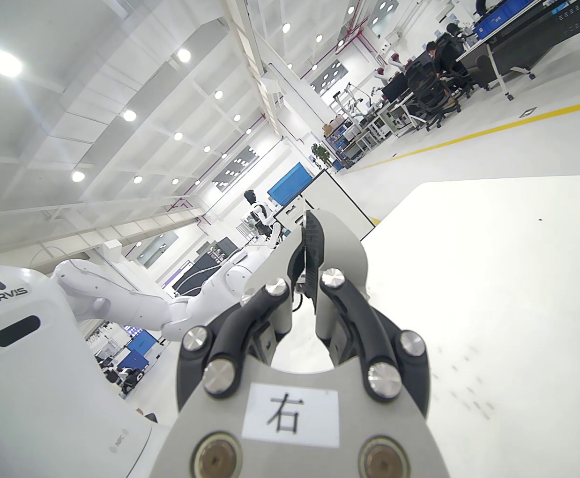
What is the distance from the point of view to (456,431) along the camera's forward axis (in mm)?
204

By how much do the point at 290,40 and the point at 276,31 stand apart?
2.128 feet

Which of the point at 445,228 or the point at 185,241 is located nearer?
the point at 445,228

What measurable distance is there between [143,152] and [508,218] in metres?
5.376

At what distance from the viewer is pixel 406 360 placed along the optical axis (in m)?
0.067

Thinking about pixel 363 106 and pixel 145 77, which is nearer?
pixel 145 77

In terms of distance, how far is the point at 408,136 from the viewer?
14.788 ft

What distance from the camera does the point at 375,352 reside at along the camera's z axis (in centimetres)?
6.7

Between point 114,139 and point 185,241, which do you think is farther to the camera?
point 185,241

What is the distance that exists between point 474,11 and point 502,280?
13.364 feet

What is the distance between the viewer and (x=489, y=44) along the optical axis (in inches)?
75.79

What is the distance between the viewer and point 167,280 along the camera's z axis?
19.106 feet

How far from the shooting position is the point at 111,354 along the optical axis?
4.689 meters

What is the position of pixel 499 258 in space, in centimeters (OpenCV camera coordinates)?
(29.1, 2.8, 29.7)

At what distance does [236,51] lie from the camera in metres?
4.108

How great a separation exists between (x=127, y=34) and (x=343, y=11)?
5.112 metres

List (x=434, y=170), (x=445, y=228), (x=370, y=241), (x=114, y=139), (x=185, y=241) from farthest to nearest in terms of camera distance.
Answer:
(x=185, y=241)
(x=114, y=139)
(x=434, y=170)
(x=370, y=241)
(x=445, y=228)

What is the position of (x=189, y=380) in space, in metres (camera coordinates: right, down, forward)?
(-0.029, 0.041, 0.066)

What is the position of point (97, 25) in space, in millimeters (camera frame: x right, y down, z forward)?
(-2211, -2415, 2152)

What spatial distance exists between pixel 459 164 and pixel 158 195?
625.2 cm

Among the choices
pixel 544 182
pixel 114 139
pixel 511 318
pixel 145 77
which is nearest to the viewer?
pixel 511 318

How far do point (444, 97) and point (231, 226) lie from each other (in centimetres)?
520.2

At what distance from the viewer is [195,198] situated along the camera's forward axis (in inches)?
246.90
